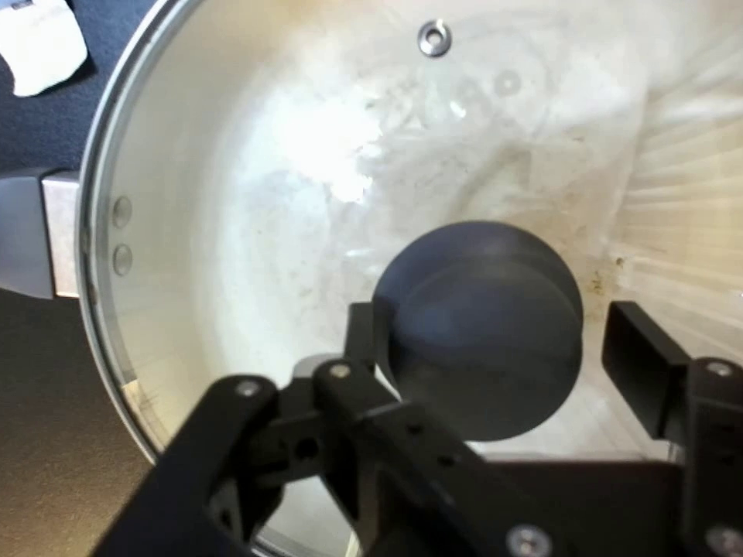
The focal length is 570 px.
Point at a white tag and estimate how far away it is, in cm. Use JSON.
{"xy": [35, 33], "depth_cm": 23.9}
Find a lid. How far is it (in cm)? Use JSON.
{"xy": [320, 128], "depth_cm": 25.3}
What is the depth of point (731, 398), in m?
0.111
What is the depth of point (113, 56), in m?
0.243
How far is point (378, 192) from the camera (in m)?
0.262
